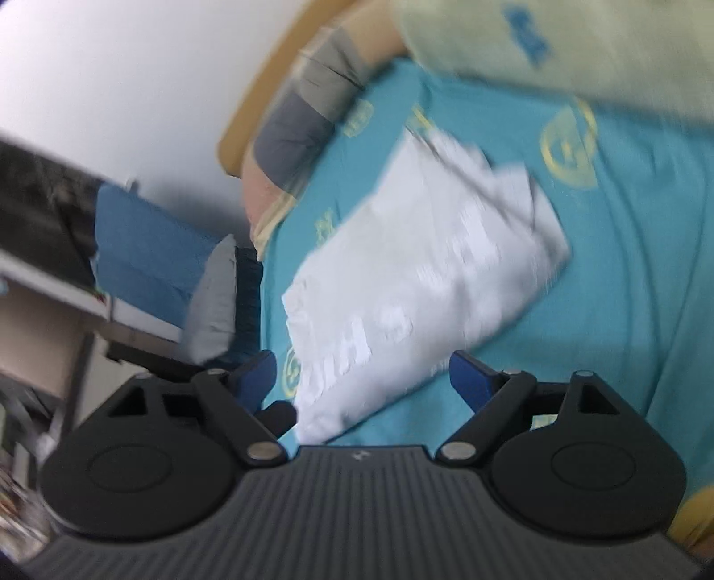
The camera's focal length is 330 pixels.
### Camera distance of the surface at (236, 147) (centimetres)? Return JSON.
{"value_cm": 84.8}

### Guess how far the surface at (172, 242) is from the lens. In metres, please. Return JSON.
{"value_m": 0.997}

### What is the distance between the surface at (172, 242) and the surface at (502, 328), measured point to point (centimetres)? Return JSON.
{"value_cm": 110.0}

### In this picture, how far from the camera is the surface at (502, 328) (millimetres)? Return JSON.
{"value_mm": 196}

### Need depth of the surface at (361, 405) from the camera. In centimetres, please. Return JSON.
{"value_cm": 26.3}

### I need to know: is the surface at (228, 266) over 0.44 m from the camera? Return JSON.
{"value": true}

